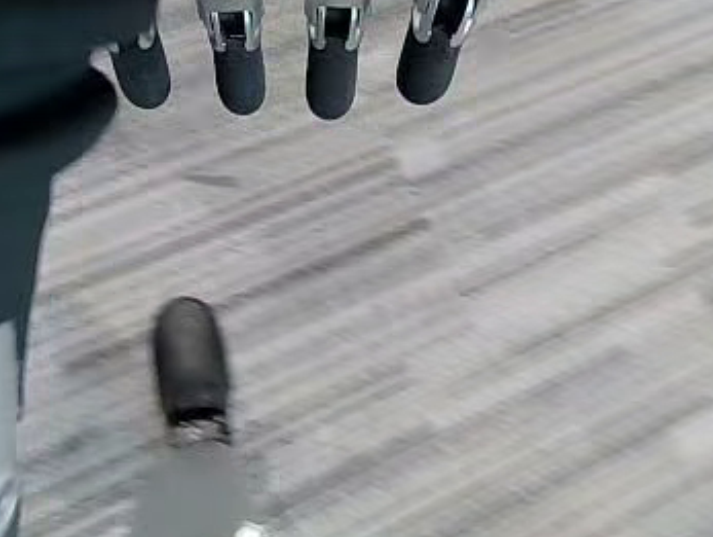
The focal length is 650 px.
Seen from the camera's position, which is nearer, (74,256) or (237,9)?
(237,9)

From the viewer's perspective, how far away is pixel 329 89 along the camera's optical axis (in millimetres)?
201

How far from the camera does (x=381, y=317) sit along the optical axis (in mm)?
634

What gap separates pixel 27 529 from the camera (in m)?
0.52

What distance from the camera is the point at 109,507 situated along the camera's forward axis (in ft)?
1.78

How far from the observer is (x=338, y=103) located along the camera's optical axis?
21.3cm

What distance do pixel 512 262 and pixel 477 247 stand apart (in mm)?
39

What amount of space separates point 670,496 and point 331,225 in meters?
0.43

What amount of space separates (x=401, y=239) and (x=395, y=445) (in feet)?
0.65

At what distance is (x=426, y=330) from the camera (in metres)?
0.64

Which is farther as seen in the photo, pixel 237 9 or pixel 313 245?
pixel 313 245

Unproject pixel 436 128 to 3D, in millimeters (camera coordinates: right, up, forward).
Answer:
(80, 143, 675)

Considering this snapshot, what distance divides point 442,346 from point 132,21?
1.963ft

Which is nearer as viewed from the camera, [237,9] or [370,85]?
[237,9]

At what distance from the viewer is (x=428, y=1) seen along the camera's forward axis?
0.14 m

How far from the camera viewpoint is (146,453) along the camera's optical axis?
55.8 cm

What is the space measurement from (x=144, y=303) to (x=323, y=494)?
24.0cm

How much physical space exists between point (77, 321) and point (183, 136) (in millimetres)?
200

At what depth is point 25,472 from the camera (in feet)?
1.74

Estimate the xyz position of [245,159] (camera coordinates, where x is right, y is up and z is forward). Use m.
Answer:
(-0.108, 0.106, 0.620)

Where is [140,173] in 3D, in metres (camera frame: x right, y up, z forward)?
(-0.204, 0.090, 0.592)
